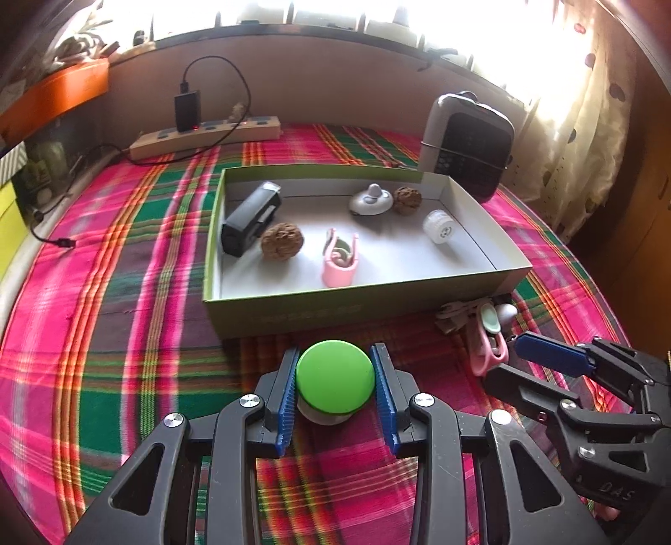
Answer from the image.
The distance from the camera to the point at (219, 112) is 381mm.
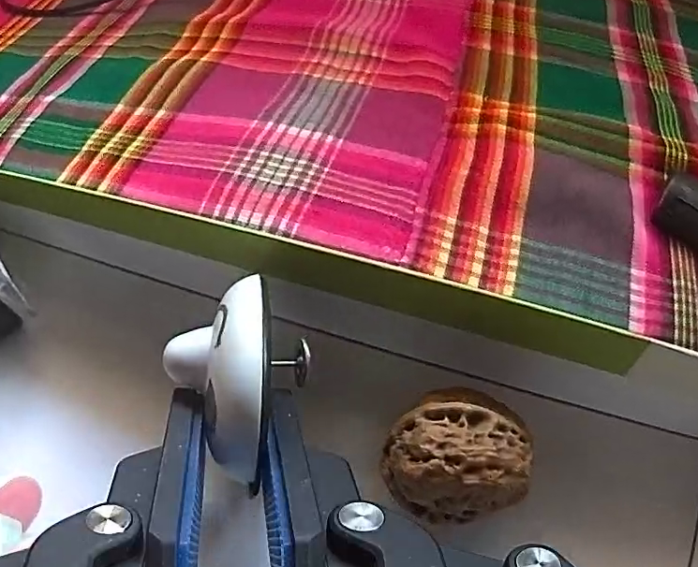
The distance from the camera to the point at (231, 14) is 249mm.
